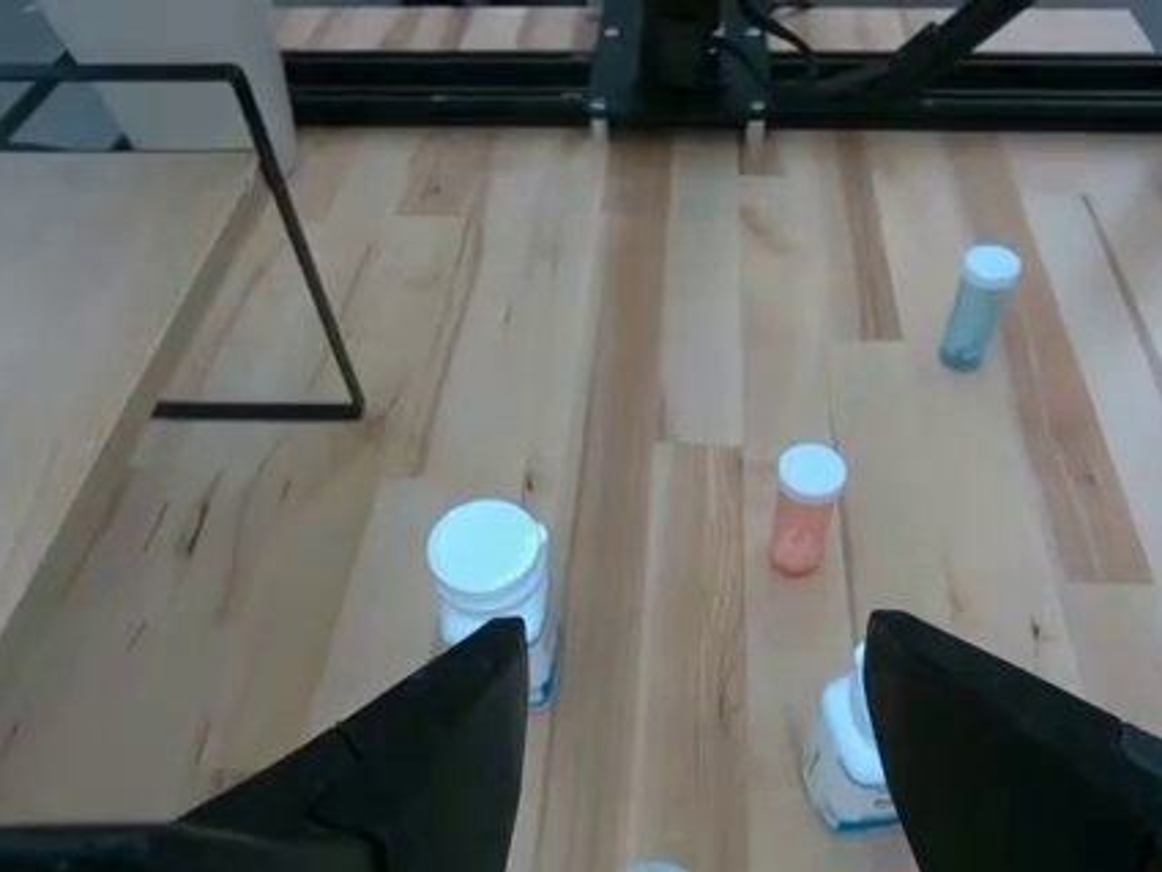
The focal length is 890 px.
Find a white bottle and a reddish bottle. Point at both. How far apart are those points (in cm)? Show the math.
White bottle: pixel (485, 542), depth ≈ 30.2 cm
Reddish bottle: pixel (813, 468), depth ≈ 34.8 cm
Gap across the image ≈ 12.5 cm
Depth gap = 34.8 − 30.2 = 4.6 cm
Total distance = √(gap across the image² + depth gap²) = √(12.5² + 4.6²) = 13.3 cm
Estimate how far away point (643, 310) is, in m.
0.502
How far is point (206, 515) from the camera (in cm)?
41.9
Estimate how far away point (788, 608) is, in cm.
37.9
